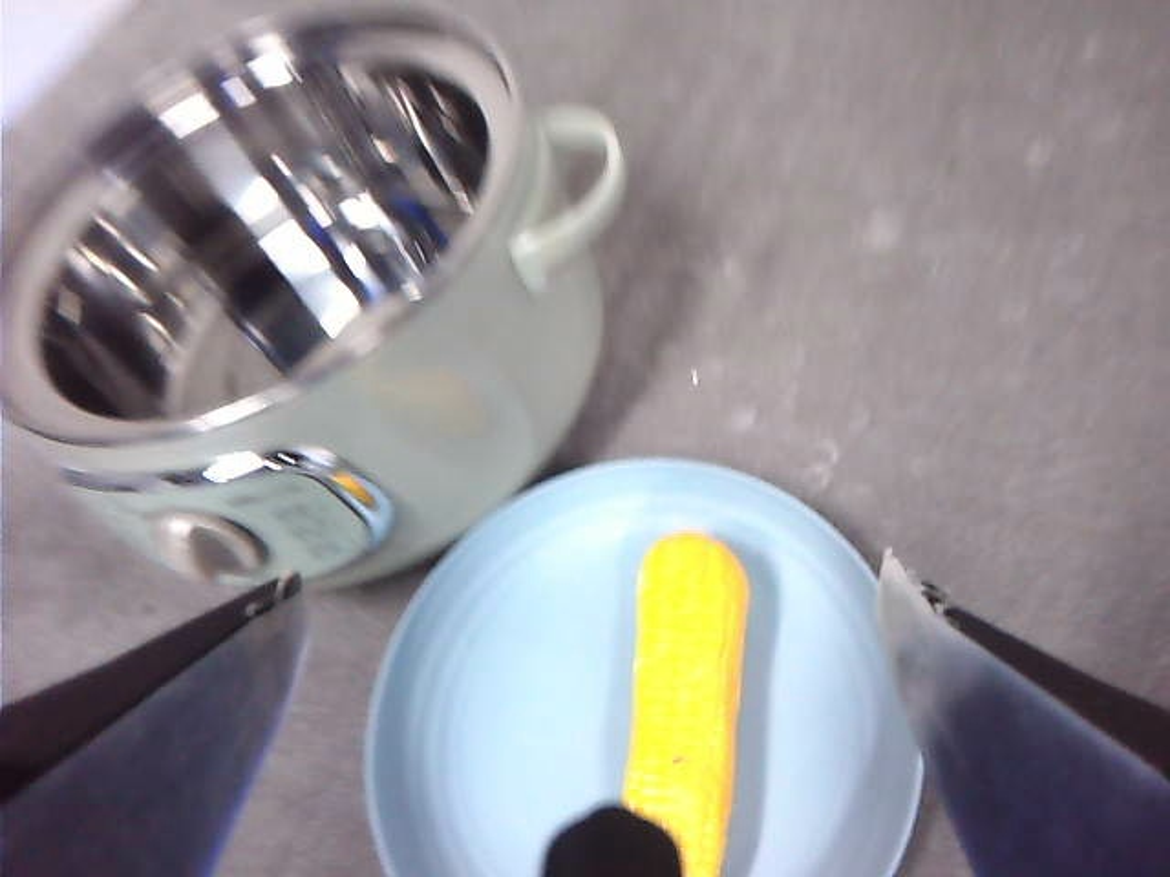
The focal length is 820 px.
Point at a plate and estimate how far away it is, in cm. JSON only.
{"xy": [478, 731], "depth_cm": 32.3}
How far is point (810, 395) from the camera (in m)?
0.38
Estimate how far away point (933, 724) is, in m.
0.10
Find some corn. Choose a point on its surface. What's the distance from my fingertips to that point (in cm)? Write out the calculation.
Where the fingertips would meet: pixel (599, 594), depth ≈ 13.4 cm
Corn: pixel (688, 687), depth ≈ 27.7 cm
Forward = object depth - fingertip depth = 27.7 - 13.4 = 14.3 cm
Right of the fingertips ≈ 3.0 cm
Down from the fingertips ≈ 5.9 cm
Distance = √(forward² + right² + down²) = √(14.3² + 3.0² + 5.9²) = 15.8 cm
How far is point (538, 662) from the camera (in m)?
0.33
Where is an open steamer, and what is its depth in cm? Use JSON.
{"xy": [459, 402], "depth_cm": 30.8}
